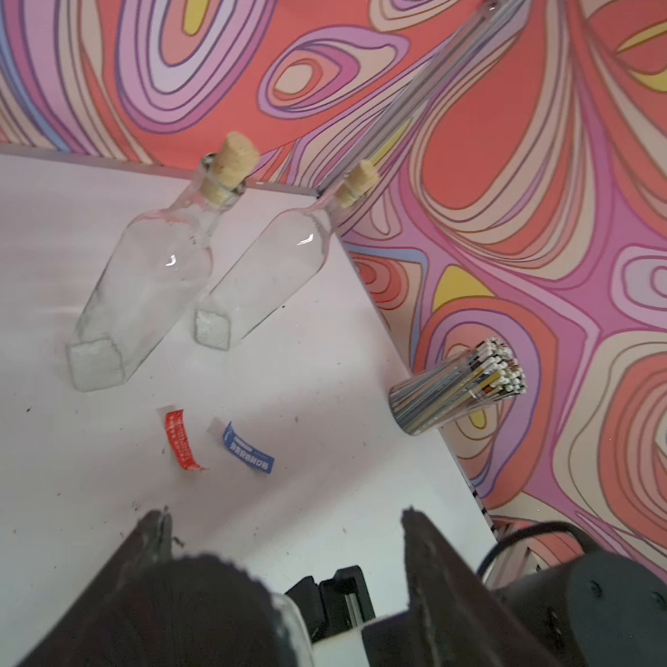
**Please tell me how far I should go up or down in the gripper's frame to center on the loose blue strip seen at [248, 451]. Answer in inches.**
9.9 inches down

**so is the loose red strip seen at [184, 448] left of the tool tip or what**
yes

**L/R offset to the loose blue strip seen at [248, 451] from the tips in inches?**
1.5 inches left

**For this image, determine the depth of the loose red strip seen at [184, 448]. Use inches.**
16.1 inches

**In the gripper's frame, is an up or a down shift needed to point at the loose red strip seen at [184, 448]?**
down

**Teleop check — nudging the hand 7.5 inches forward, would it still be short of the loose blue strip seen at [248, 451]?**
yes

